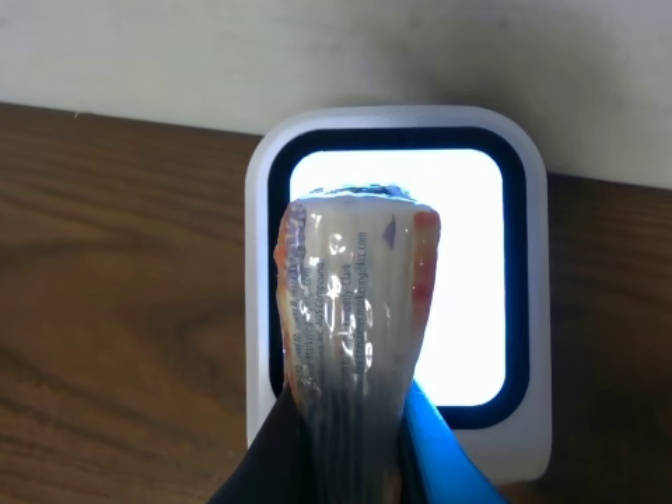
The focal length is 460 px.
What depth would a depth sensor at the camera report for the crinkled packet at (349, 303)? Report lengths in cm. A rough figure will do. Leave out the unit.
7
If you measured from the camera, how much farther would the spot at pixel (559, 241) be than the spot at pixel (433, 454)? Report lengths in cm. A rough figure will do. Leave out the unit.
15
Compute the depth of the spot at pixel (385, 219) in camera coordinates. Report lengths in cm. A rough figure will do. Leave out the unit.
7
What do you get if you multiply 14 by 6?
Multiplying 14 by 6 gives 84.
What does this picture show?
A shiny, mostly white packet with printed text and reddish edges is held in front of a brightly lit, white-framed device with a black border, on a brown wood-grain surface.
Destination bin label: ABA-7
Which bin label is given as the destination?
ABA-7
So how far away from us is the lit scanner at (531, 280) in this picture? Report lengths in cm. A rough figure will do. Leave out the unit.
12
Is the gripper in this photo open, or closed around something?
Closed around something
